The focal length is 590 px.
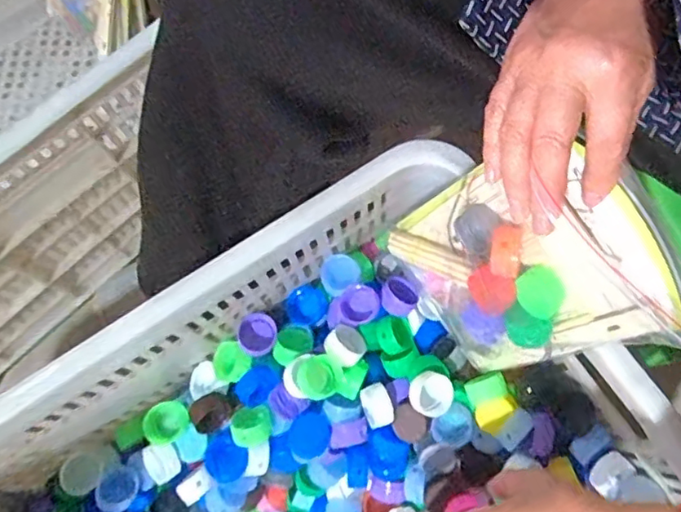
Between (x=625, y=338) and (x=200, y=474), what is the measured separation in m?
0.359

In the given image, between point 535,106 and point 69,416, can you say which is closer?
point 535,106

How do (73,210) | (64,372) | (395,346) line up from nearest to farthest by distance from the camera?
(64,372), (395,346), (73,210)

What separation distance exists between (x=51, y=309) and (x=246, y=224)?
1.039ft

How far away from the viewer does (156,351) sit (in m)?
0.445

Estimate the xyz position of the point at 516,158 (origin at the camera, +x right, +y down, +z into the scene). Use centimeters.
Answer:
(9.4, -5.2, 29.8)

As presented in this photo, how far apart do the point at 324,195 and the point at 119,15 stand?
476 mm

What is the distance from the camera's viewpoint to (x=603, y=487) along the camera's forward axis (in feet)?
1.450

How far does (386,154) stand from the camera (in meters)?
0.421

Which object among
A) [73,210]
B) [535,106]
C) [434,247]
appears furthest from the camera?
[73,210]

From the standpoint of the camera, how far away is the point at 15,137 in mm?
441

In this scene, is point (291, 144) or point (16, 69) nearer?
point (291, 144)

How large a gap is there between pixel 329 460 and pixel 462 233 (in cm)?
23.4

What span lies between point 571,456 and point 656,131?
26.2cm

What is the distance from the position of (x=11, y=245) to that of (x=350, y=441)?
0.335 metres

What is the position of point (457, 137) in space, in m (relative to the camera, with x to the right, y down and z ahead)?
(0.089, -0.090, 0.428)

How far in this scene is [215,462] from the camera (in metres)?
0.513

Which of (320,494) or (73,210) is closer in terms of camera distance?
(320,494)

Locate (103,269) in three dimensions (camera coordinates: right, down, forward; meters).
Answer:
(-0.260, 0.010, 0.694)

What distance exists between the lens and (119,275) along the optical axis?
2.289ft

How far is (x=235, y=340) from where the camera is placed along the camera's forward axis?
1.705 feet

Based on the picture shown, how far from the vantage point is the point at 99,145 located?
53.0cm

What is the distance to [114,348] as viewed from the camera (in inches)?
15.88
